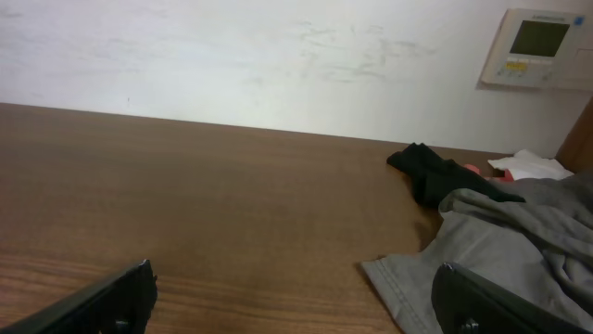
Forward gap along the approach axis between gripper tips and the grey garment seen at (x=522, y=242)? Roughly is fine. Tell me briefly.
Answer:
17 cm from the fingertips.
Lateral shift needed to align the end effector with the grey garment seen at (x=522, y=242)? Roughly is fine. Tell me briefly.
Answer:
Maybe 23 cm to the right.
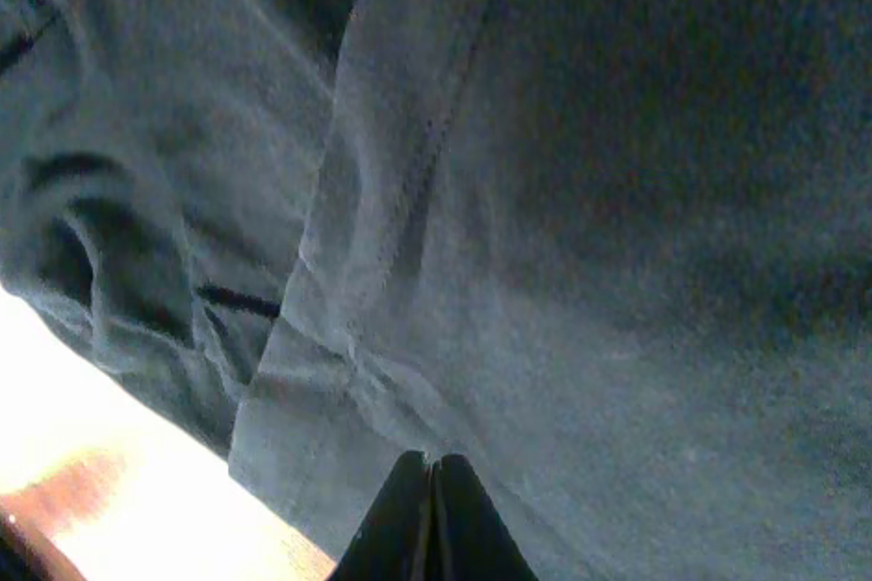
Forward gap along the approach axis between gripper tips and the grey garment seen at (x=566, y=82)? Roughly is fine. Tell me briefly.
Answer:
3 cm from the fingertips.
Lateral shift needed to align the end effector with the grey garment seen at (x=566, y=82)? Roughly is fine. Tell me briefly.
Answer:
Maybe 2 cm to the right.
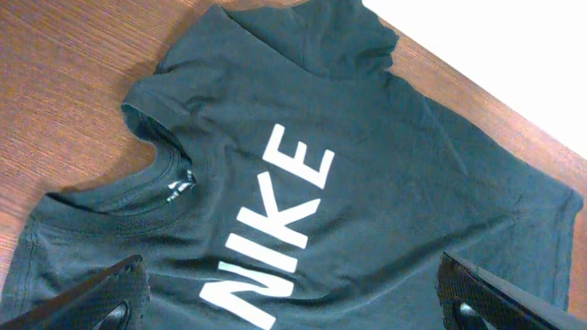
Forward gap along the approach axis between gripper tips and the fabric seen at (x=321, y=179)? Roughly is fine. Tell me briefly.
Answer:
24 cm from the fingertips.
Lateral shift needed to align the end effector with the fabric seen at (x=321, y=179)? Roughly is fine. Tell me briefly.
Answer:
Maybe 3 cm to the right.
